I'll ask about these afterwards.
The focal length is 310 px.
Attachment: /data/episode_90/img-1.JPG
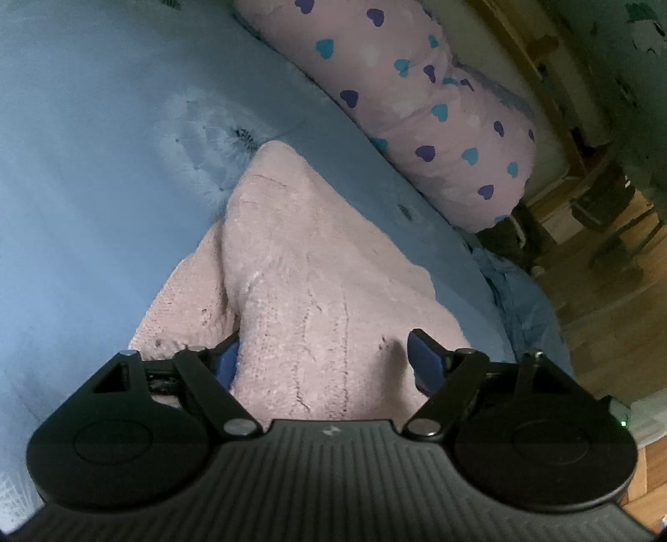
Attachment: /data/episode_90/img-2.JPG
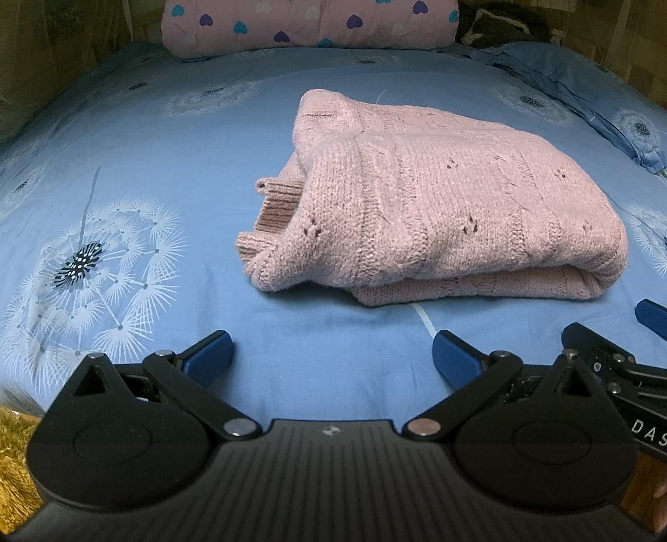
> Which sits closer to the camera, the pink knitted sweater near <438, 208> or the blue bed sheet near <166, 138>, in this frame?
The pink knitted sweater
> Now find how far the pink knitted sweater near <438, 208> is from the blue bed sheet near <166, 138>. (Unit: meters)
About 0.372 m
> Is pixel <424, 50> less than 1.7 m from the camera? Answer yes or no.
Yes
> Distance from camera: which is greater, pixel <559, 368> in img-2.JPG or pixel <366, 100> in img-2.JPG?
Pixel <366, 100> in img-2.JPG
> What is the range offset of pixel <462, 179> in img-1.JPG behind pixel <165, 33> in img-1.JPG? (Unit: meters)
About 0.374 m
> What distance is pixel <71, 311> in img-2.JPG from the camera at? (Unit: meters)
About 0.160 m
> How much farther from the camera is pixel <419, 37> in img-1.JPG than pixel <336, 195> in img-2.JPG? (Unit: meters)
0.390 m
